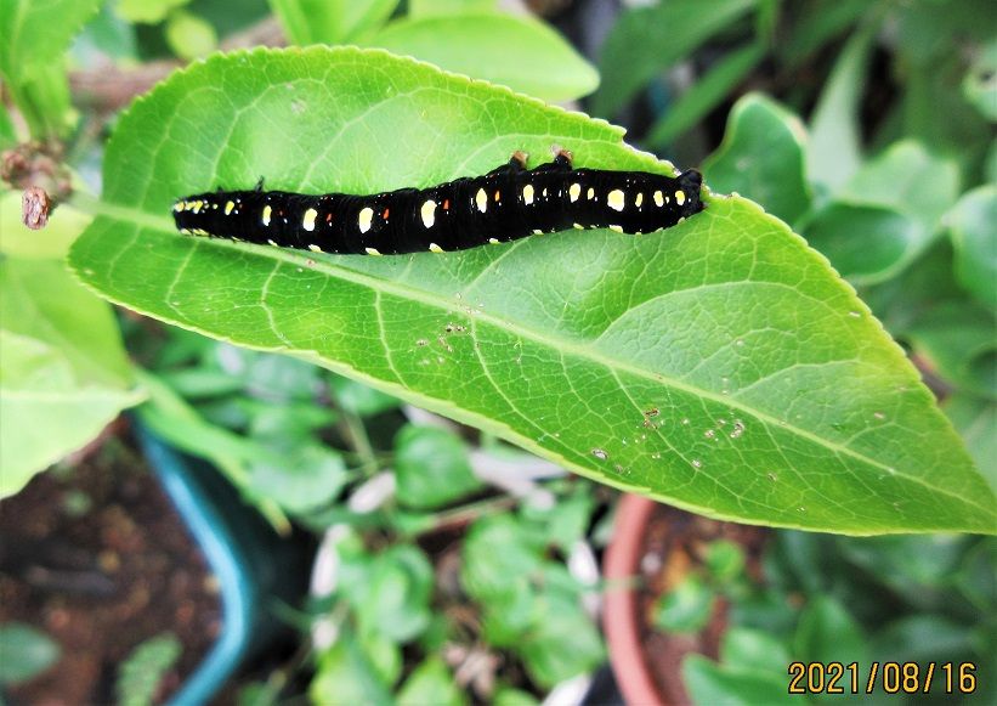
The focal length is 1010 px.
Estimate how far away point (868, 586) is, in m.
0.150
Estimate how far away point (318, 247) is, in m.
0.096
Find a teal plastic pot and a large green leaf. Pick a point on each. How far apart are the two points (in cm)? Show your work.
Teal plastic pot: at (232, 562), depth ≈ 16.5 cm
Large green leaf: at (544, 310), depth ≈ 8.7 cm
Difference across the image ≈ 6.1 cm
Depth difference = 16.5 − 8.7 = 7.8 cm
Straight-line distance = √(difference across the image² + depth difference²) = √(6.1² + 7.8²) = 9.9 cm
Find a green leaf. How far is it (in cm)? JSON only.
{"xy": [496, 51], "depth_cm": 11.5}
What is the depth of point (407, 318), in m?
0.088
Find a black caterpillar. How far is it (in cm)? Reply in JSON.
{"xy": [447, 209], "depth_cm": 9.4}
